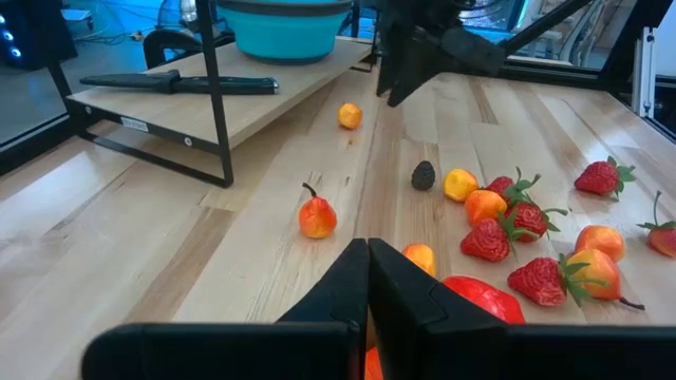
- What forward distance along the approach axis separates the fingertips from the small orange fruit located at (461, 184)?
- approx. 0.201 m
- Is the small orange fruit located at (461, 184) rightward of where the gripper currently is? (Y/N)
- Y
- Looking at this frame, how far are the fingertips from the small dark bumpy berry?
- approx. 0.234 m
